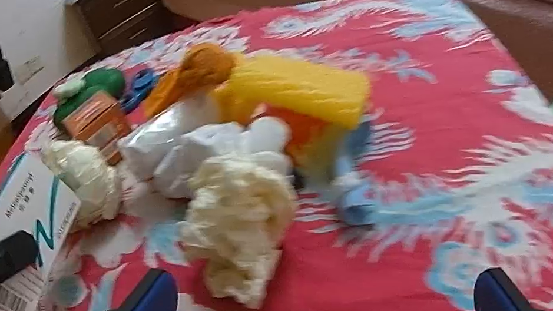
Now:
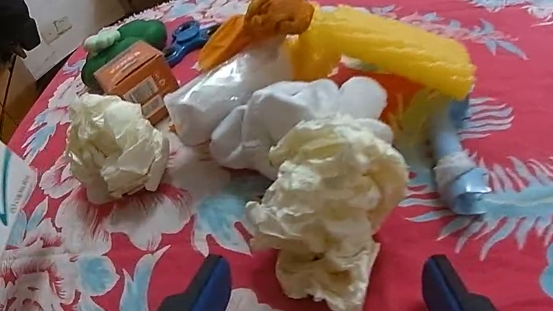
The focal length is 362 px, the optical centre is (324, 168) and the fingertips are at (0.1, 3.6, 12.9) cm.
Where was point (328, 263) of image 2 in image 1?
[234, 266]
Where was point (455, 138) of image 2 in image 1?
[350, 160]
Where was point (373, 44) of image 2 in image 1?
[274, 89]
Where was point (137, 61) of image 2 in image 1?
[98, 110]
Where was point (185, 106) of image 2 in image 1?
[132, 149]
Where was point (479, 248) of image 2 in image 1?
[368, 252]
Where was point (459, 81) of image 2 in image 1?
[347, 113]
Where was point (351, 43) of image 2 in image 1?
[258, 89]
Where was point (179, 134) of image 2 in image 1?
[133, 172]
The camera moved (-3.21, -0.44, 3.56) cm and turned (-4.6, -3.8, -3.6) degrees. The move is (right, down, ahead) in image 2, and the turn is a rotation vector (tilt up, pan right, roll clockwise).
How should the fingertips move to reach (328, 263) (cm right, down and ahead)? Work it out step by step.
Same point in image 1: (234, 266)
Lens distortion: small
Corrected for the turn = (234, 266) rotated by (4.6, 3.8, 3.6) degrees = (256, 229)
Shift in x = 256 - 328 = -72 px
Pixels from centre = 256 - 324 = -68 px
Depth = (focal length * move right - pixels from centre * move ahead) / shift = (362 * (-3.21) - (-68) * 3.56) / (-72) = (-1162.02 - (-242.08)) / (-72) = -919.94 / (-72) = 12.8 cm
Right of the camera = (x - centre x) * depth / focal length = (328 - 324) * 12.8 / 362 = 0.1 cm
Down from the camera = (y - centre y) * depth / focal length = (263 - 168) * 12.8 / 362 = 3.4 cm
Offset = (right, down, depth) - fingertips = (0.1, 3.4, 12.8) - (0.1, 3.6, 12.9) = (0.0, -0.2, -0.1) cm
Between the fingers? yes
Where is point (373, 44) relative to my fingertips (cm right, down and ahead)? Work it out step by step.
Same point in image 1: (274, 89)
Lens distortion: small
Corrected for the turn = (274, 89) rotated by (4.6, 3.8, 3.6) degrees = (304, 56)
Shift in x = 304 - 373 = -69 px
Pixels from centre = 304 - 324 = -20 px
Depth = (focal length * move right - pixels from centre * move ahead) / shift = (362 * (-3.21) - (-20) * 3.56) / (-69) = (-1162.02 - (-71.2)) / (-69) = -1090.82 / (-69) = 15.8 cm
Right of the camera ~ 2.3 cm
Down from the camera ~ -5.7 cm
Offset = (right, down, depth) - fingertips = (2.3, -5.7, 15.8) - (0.1, 3.6, 12.9) = (2.2, -9.3, 2.9) cm
Between the fingers? no
